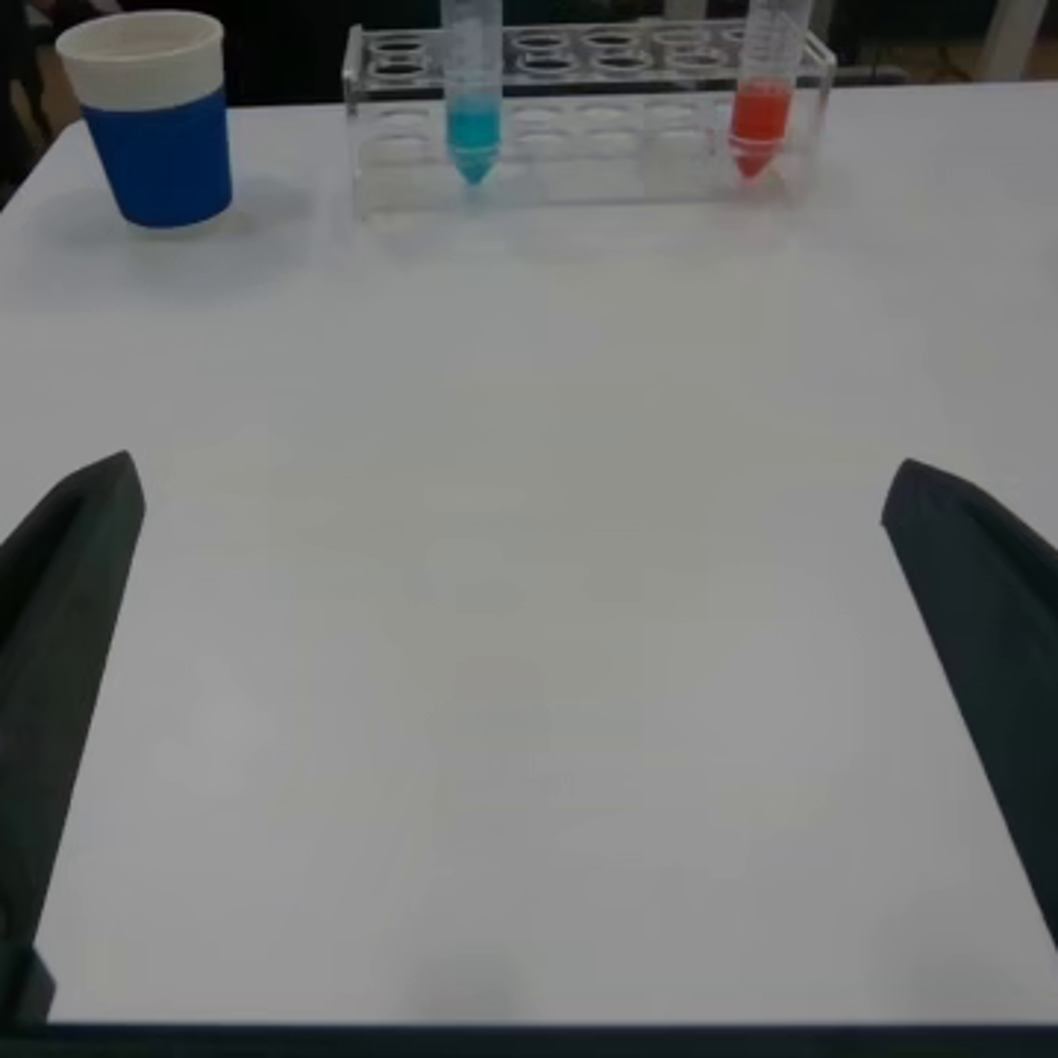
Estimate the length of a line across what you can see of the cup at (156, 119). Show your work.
Actual size ≈ 6.6 cm
Edge pixels: (85, 124), (226, 116)
Size in pixels = √((226 - 85)² + (124 - 116)²) = 141 px
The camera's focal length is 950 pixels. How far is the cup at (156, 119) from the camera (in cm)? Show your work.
Distance = focal length · actual size / size in pixels = 950 · 6.6 / 141 = 44.5 cm
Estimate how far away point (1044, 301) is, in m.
0.42
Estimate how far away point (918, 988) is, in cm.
21.1
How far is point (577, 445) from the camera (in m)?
0.35
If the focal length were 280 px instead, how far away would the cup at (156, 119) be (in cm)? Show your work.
Distance = focal length · actual size / size in pixels = 280 · 6.6 / 141 = 13.1 cm
